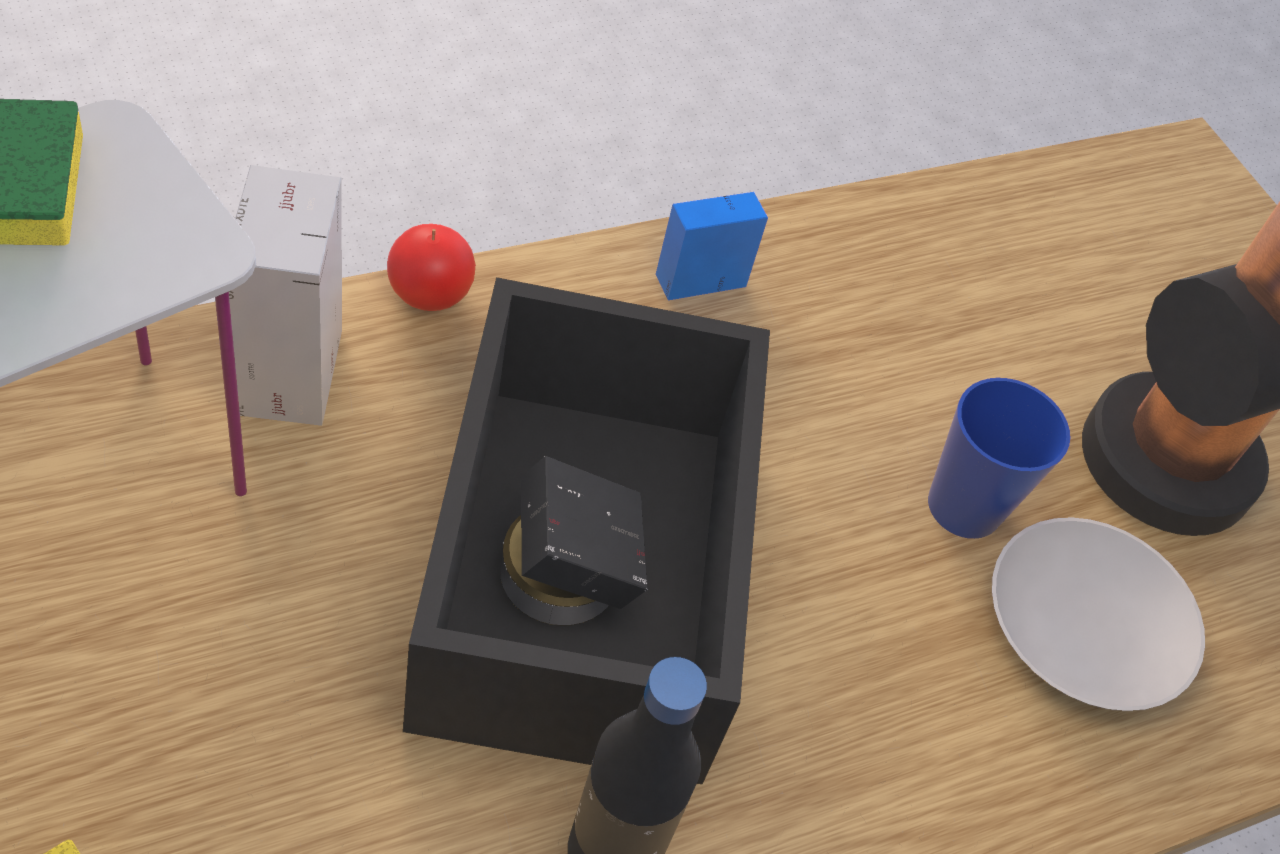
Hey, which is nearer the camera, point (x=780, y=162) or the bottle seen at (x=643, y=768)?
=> The bottle seen at (x=643, y=768).
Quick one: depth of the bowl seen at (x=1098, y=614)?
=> ~111.4 cm.
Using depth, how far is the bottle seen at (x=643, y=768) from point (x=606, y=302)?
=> ~37.8 cm.
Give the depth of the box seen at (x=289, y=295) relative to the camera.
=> ~99.7 cm.
